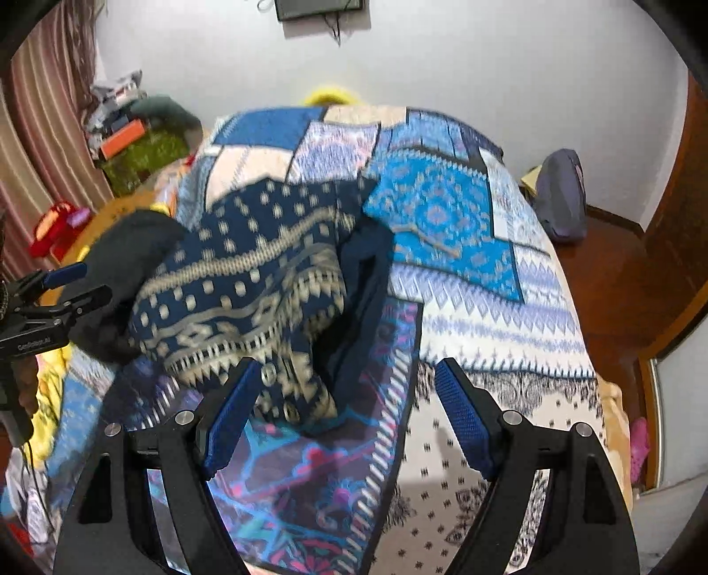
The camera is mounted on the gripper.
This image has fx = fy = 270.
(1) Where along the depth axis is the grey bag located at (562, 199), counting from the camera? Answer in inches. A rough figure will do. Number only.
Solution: 36
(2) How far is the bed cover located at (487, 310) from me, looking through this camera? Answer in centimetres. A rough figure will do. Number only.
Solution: 28
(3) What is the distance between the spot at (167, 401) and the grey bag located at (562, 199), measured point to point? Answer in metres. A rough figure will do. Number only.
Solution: 1.47
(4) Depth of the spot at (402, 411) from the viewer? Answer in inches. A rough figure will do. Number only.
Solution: 8
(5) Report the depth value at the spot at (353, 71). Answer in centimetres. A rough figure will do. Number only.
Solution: 98
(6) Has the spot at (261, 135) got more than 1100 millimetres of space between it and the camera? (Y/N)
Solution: N.
